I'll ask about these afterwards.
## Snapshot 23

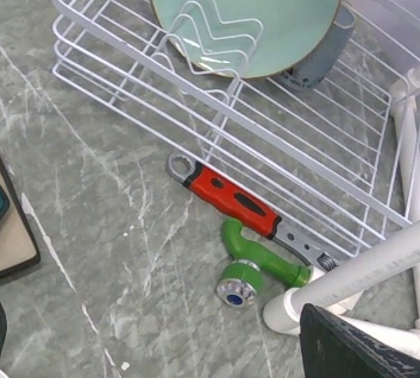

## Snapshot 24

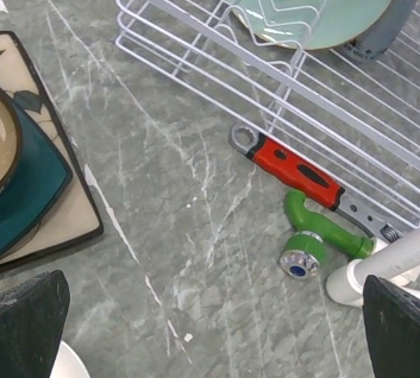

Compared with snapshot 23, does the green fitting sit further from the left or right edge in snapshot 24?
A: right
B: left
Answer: B
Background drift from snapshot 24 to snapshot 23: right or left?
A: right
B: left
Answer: B
